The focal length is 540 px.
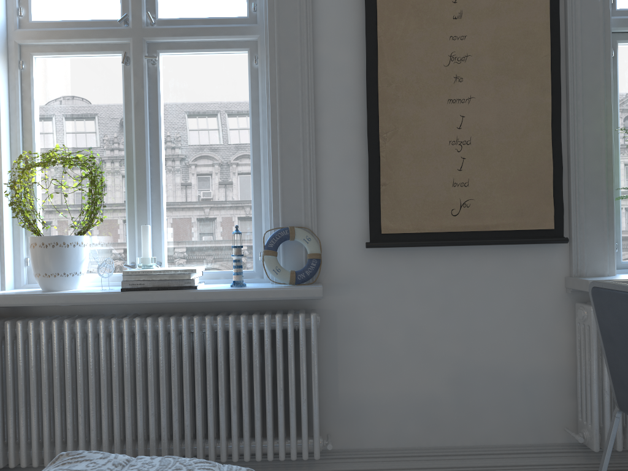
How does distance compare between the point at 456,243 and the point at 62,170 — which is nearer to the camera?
the point at 456,243

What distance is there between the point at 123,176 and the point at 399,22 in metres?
1.27

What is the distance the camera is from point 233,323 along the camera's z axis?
201 centimetres

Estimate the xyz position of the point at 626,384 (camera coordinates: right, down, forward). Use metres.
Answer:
(0.80, 0.36, 1.39)

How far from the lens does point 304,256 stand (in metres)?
2.13

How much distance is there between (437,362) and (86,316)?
137 centimetres

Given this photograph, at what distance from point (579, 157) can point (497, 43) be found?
55cm

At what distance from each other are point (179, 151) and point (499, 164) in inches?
50.8

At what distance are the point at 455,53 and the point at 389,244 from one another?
2.56 ft

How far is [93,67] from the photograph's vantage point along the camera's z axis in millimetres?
2260

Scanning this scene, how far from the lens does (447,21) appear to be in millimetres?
2103

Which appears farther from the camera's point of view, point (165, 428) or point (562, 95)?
point (562, 95)

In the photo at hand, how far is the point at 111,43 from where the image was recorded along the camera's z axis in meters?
2.23

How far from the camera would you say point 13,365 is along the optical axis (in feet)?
6.68

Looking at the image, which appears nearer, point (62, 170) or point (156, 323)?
point (156, 323)

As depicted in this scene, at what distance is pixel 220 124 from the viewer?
227 centimetres

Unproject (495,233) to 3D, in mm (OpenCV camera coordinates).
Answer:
(709, -45, 2120)

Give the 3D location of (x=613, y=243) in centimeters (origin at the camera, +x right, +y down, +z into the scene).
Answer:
(118, -1, 214)

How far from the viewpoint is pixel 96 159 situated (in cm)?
226

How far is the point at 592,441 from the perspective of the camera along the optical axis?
203 centimetres

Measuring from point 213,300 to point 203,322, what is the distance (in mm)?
125
